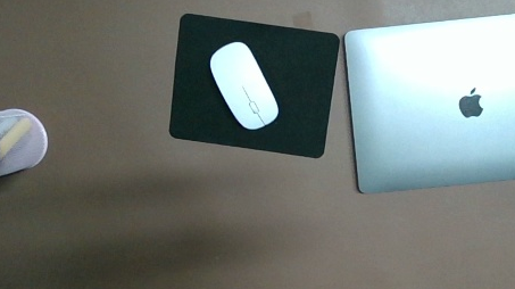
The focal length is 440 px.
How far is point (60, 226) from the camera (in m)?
0.60
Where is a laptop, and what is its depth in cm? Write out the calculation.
Location: (475, 100)
Edges: (463, 20), (479, 182)
Span in the image = sqrt((479 - 463)**2 + (182 - 20)**2) = 163 px
Real span ~ 20.9 cm
Depth = focal length * real span / span in the image = 440 * 20.9 / 163 = 56.4 cm
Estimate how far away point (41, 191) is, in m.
0.59
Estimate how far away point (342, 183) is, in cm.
58.6
